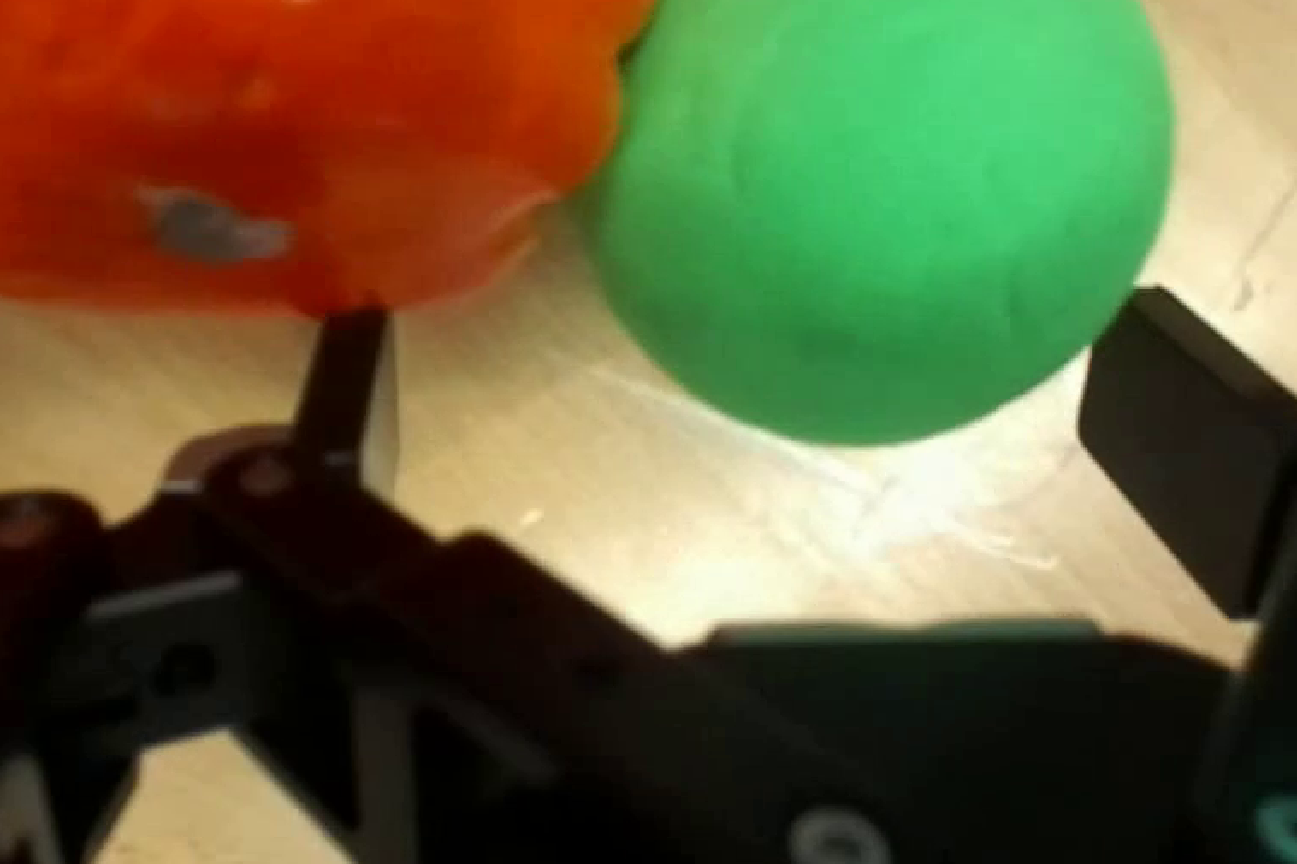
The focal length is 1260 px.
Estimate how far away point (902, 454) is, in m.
0.176
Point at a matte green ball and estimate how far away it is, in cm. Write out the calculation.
Pixel: (887, 147)
Opposite edges: (633, 56), (1145, 260)
Apparent span = √((1145 − 633)² + (260 − 56)²) = 551 px
True span ≈ 5.5 cm
Depth = focal length × true span ÷ apparent span = 1260 × 5.5 ÷ 551 = 12.6 cm
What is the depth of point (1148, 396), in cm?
14.4
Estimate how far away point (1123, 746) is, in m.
0.083
